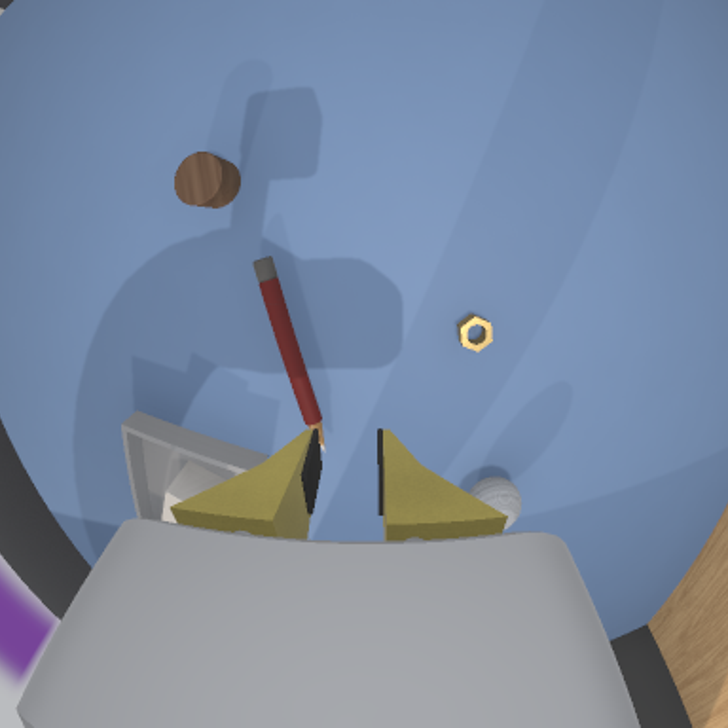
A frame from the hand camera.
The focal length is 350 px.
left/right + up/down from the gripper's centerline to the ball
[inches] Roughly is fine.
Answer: 4 to the right, then 4 down
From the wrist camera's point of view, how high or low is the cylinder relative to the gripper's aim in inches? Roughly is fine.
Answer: 4 up
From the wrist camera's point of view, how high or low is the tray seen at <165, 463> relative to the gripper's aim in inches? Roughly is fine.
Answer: 4 down
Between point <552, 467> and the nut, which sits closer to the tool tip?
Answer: nut
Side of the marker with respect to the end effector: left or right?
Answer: left
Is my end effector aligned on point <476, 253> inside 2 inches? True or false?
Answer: false
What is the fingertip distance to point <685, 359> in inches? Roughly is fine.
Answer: 12
